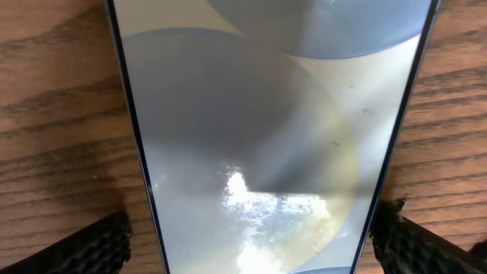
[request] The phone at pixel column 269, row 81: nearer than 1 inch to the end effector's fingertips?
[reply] No.
